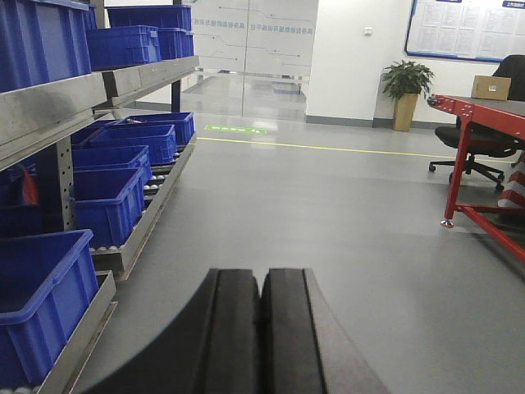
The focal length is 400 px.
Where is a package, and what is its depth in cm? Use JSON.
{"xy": [487, 86], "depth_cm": 284.1}
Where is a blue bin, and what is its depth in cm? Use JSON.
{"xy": [47, 279], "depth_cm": 80.0}
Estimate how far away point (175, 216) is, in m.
2.478
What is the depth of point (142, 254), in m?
2.024
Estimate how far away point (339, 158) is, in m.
4.077
